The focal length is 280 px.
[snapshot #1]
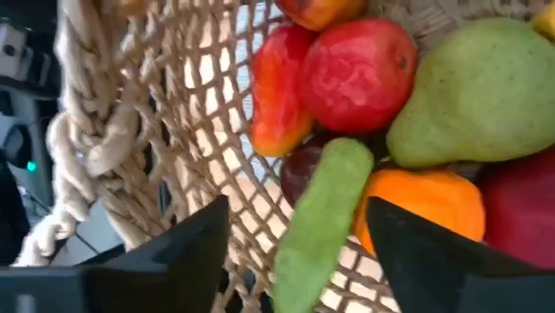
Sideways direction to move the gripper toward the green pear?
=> right
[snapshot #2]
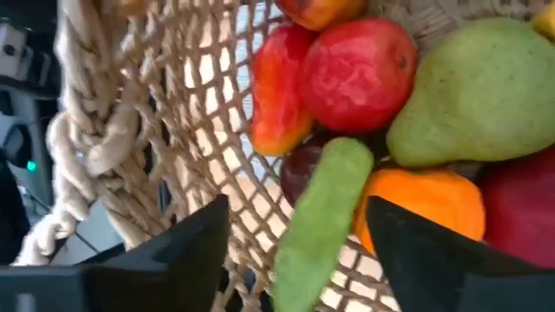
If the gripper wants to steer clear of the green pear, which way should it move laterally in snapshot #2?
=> left
